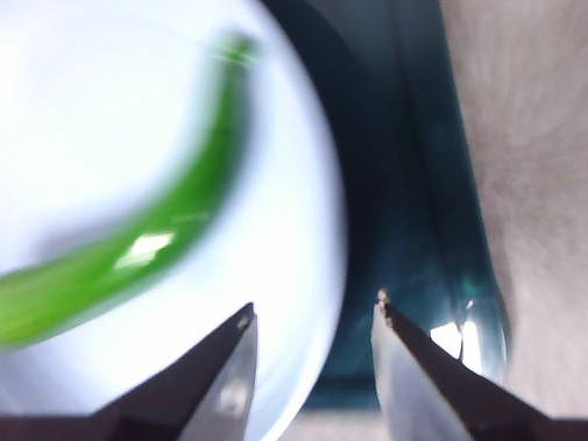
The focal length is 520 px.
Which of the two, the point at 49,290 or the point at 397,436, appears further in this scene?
the point at 49,290

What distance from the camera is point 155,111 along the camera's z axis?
0.192m

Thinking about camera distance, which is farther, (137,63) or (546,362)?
(137,63)

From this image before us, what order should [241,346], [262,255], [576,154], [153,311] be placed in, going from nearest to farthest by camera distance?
1. [241,346]
2. [576,154]
3. [262,255]
4. [153,311]

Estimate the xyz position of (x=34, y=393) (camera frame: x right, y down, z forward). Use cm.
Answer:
(-11.2, 7.5, 23.4)

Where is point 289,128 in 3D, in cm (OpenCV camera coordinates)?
(-0.1, -2.9, 16.3)

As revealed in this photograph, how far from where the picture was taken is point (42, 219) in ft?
0.762

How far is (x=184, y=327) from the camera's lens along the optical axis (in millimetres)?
208

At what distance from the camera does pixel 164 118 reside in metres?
0.192

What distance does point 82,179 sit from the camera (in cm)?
21.8

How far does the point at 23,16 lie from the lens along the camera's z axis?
0.197m

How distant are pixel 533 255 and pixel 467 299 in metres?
0.023

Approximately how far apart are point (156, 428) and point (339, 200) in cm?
11.2

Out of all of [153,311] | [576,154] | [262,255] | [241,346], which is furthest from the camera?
[153,311]

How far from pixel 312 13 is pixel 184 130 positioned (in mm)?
61

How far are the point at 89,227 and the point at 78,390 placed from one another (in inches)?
2.84

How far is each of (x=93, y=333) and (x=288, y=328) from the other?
3.91 inches

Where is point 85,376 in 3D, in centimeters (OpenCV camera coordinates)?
(-9.0, 6.8, 23.4)

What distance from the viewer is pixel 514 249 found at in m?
0.150

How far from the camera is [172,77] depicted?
0.184m

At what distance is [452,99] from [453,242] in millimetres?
41

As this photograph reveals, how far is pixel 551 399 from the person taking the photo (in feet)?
0.498

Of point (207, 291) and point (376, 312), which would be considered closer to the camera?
point (376, 312)
